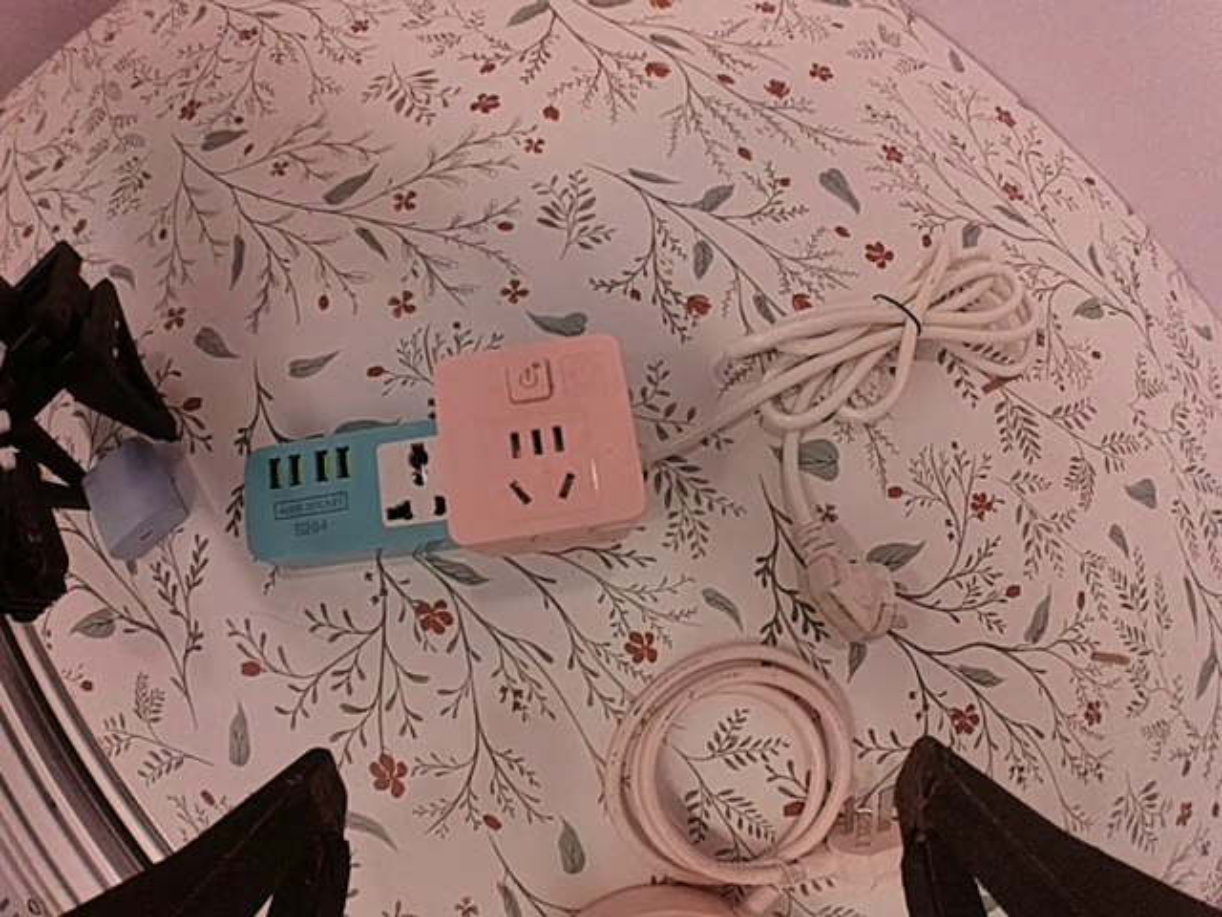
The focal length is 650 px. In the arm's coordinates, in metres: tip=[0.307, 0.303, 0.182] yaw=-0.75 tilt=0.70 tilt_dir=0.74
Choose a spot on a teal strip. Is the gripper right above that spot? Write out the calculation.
Teal strip: at (344, 501)
Where the gripper would land: (592, 691)
Gap right in the picture ≈ -0.098 m
Gap up in the picture ≈ 0.074 m
Picture right, in the arm's axes = (cos(yaw), sin(yaw)) = (cos(-0.75), sin(-0.75)) = (0.732, -0.682)
Picture up, in the arm's axes = (-sin(yaw), cos(yaw)) = (0.682, 0.732)
Move = gap right * picture right + gap up * picture up = -0.098 * (0.732, -0.682) + 0.074 * (0.682, 0.732) = (-0.021, 0.121) m
Goal = tip + move = (0.307, 0.303) + (-0.021, 0.121) = (0.286, 0.424) m
Distance to move = sqrt((-0.021)^2 + 0.121^2) = 0.123 m
Lined up (within 0.02 m)? 0.123 >= 0.02, so no
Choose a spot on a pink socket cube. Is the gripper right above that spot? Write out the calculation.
Pink socket cube: at (539, 442)
Where the gripper would land: (592, 691)
Gap right in the picture ≈ -0.017 m
Gap up in the picture ≈ 0.081 m
Picture right, in the arm's axes = (cos(yaw), sin(yaw)) = (cos(-0.75), sin(-0.75)) = (0.732, -0.682)
Picture up, in the arm's axes = (-sin(yaw), cos(yaw)) = (0.682, 0.732)
Move = gap right * picture right + gap up * picture up = -0.017 * (0.732, -0.682) + 0.081 * (0.682, 0.732) = (0.043, 0.071) m
Goal = tip + move = (0.307, 0.303) + (0.043, 0.071) = (0.350, 0.374) m
Distance to move = sqrt(0.043^2 + 0.071^2) = 0.083 m
Lined up (within 0.02 m)? 0.083 >= 0.02, so no
